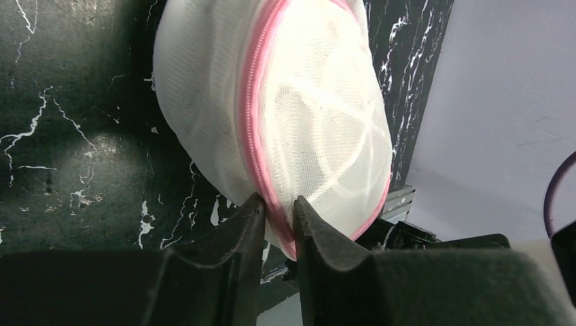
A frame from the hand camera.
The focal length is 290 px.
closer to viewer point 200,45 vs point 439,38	Point 200,45
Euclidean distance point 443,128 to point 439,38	19.5 cm
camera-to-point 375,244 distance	46.4 cm
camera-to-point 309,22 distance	14.8 cm
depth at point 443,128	66.2 cm
